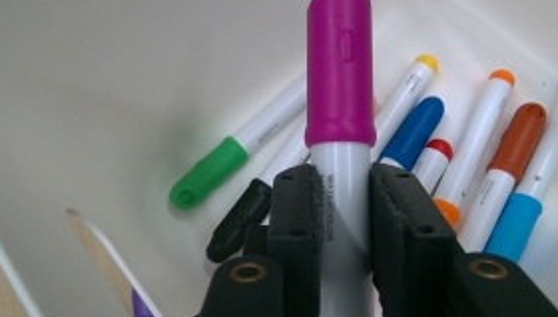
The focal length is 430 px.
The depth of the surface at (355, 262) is 0.09 meters.
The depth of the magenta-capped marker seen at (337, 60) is 0.11 meters.
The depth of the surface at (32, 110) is 0.15 meters.
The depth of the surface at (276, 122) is 0.25 meters.
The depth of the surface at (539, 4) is 0.24 meters.
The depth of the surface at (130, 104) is 0.19 meters.
